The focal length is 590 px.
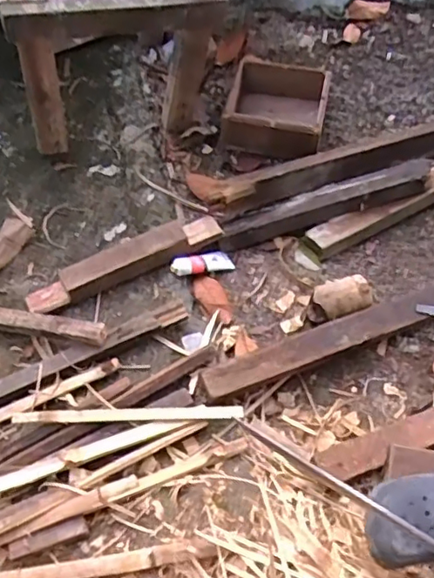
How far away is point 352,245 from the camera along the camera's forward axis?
125.2cm

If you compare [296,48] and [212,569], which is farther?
[296,48]

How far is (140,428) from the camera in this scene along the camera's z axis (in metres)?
0.99

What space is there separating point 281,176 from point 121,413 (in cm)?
57.4

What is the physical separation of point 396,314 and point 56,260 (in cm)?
68.7

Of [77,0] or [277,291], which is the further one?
[277,291]

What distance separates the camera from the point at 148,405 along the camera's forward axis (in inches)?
40.05

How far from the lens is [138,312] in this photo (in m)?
1.13

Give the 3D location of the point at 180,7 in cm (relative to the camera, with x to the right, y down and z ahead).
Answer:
(-6.5, -50.6, 109.1)

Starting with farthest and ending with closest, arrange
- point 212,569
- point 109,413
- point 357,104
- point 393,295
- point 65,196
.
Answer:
point 357,104, point 65,196, point 393,295, point 109,413, point 212,569

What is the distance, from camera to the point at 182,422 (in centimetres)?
99.1

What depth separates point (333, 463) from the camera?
0.96 meters

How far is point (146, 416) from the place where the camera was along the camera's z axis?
999 millimetres

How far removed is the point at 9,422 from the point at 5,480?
0.360 feet

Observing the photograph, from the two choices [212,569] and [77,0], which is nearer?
[212,569]

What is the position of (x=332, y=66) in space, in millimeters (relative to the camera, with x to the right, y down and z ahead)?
(295, -567, 1535)

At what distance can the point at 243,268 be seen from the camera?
4.048ft

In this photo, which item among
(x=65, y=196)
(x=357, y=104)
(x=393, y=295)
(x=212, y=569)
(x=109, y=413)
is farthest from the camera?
(x=357, y=104)

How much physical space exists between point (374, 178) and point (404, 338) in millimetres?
353

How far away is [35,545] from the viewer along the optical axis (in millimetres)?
912

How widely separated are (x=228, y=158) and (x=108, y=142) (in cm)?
27.9

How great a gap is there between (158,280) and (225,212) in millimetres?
205

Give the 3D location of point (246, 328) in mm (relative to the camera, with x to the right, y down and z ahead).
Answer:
(57, 78, 1152)
